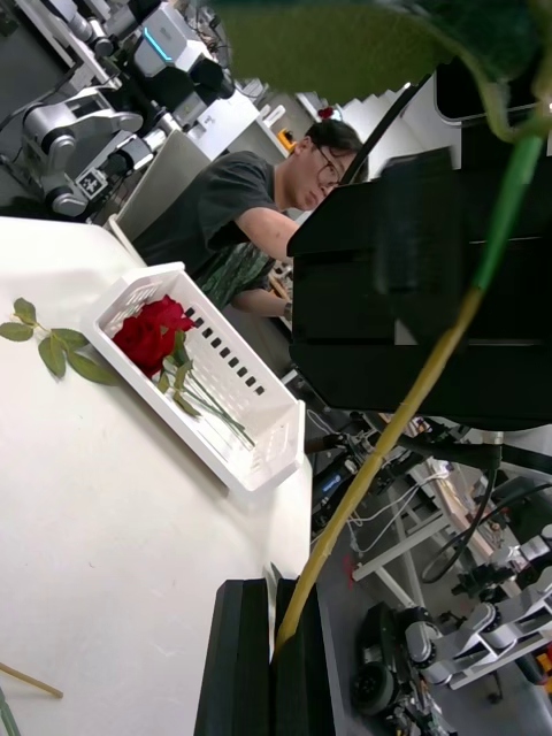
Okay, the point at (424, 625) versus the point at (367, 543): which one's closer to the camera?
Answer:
The point at (424, 625)
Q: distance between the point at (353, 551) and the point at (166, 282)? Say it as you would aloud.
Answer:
Two hundred sixty-two centimetres
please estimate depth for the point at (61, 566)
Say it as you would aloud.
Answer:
Thirty-eight centimetres
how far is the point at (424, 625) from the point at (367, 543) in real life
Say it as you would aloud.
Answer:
Eighty-eight centimetres
